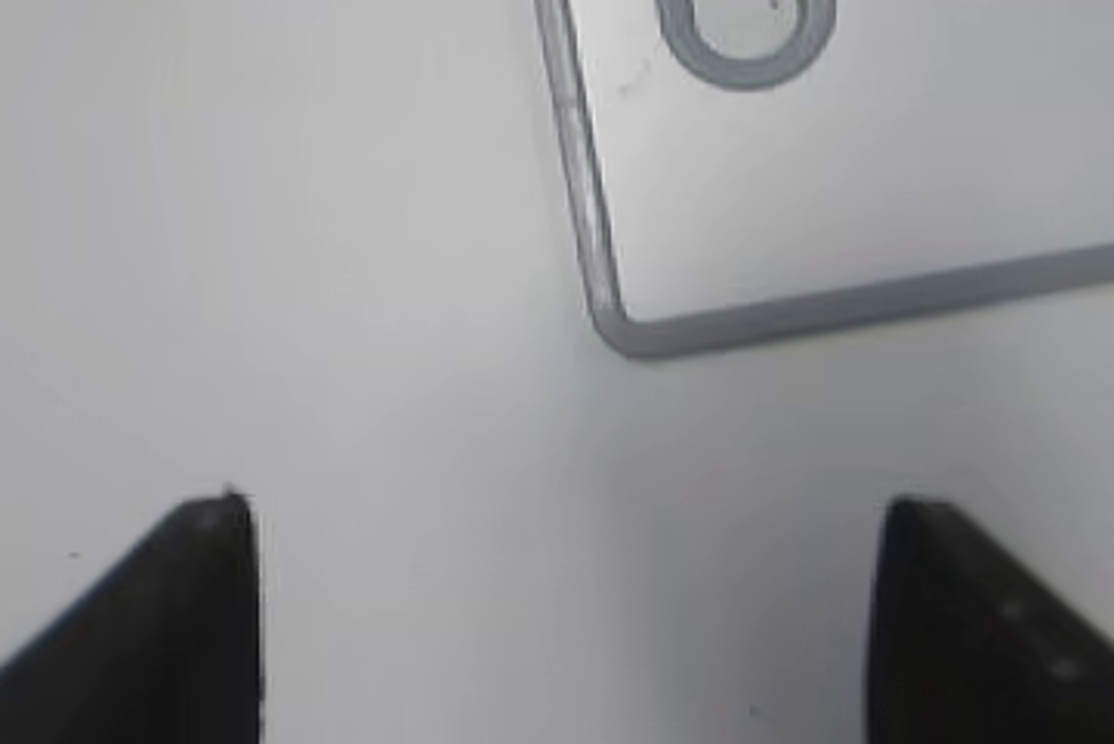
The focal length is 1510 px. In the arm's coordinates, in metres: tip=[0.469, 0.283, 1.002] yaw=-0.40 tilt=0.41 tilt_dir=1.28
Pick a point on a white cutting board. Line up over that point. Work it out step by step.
White cutting board: at (1053, 72)
Spot straight below the gripper: (595, 404)
Offset right in the picture: about 0.101 m
Offset up in the picture: about 0.076 m
Picture right, in the arm's axes = (cos(yaw), sin(yaw)) = (cos(-0.40), sin(-0.40)) = (0.921, -0.389)
Picture up, in the arm's axes = (-sin(yaw), cos(yaw)) = (0.389, 0.921)
Move = offset right * picture right + offset up * picture up = 0.101 * (0.921, -0.389) + 0.076 * (0.389, 0.921) = (0.123, 0.031) m
Goal = tip + move = (0.469, 0.283) + (0.123, 0.031) = (0.592, 0.314) m
Length of the move = sqrt(0.123^2 + 0.031^2) = 0.127 m
Lined up already (within 0.02 m)? 0.127 >= 0.02, so no
